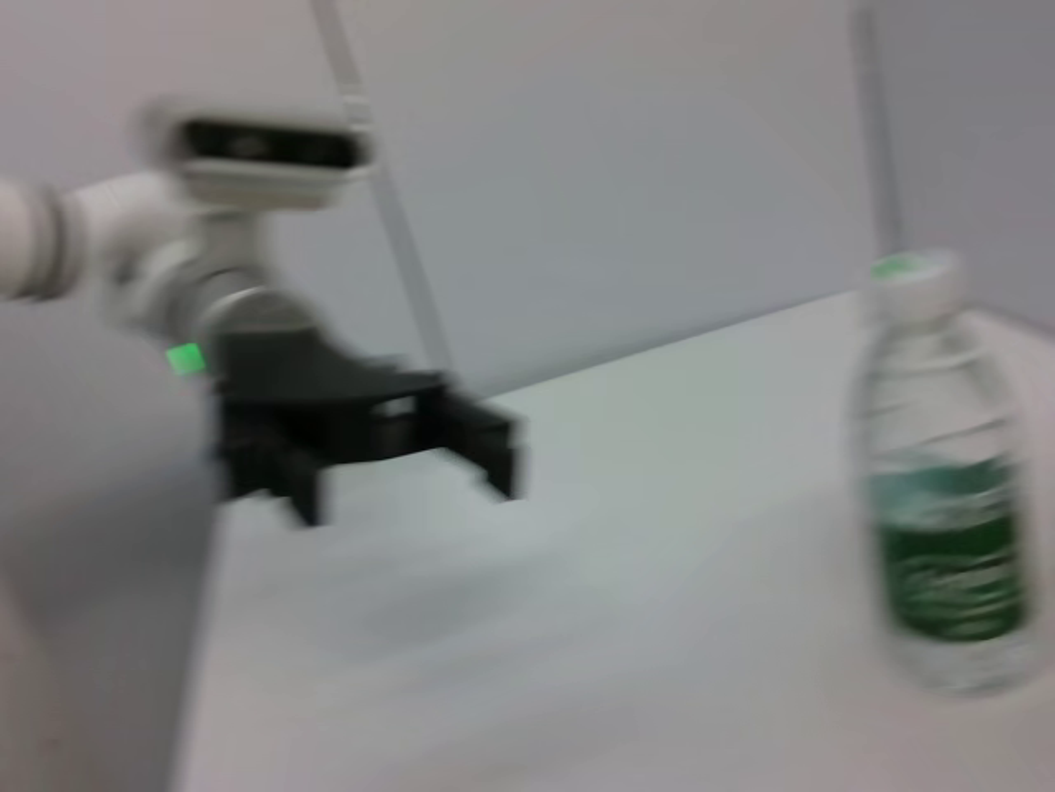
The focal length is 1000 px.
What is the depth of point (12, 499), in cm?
77.8
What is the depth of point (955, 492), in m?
0.373
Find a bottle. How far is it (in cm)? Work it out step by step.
Location: (940, 449)
Opposite edges: (922, 253), (963, 692)
Apparent size = sqrt((963 - 922)**2 + (692 - 253)**2) = 441 px
Real size ~ 17.8 cm
Depth = focal length * real size / apparent size = 1000 * 17.8 / 441 = 40.4 cm
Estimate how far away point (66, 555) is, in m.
0.806
